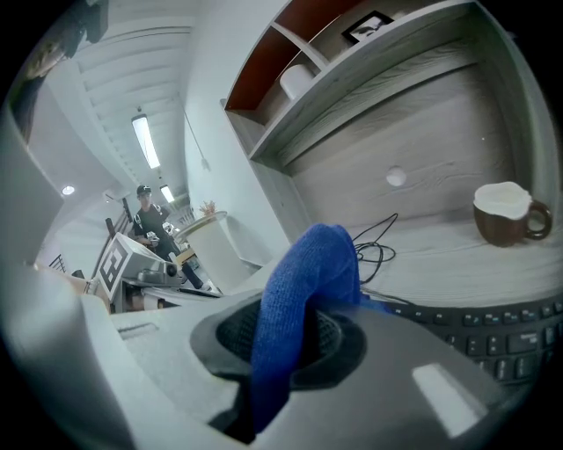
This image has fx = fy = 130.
I want to know how far the cloth at pixel x=309, y=272 is from the camera. Tell me briefly. Answer: Roughly 8.1 cm from the viewpoint.
Give the 3D distance separating the cloth at pixel x=309, y=272 and pixel x=186, y=200. Tell me briefly. Answer: Looks like 501.6 cm.
Pixel x=186, y=200 closer than pixel x=344, y=263? Write 1 for yes and 0 for no. Answer: 0
Estimate the distance from the camera to pixel x=385, y=207. Tell me briefly. Answer: Looks like 29.6 cm.
Find the difference in distance from the camera, pixel x=196, y=135 versus pixel x=197, y=221. Tell me briefly. Answer: Close to 27.6 cm.
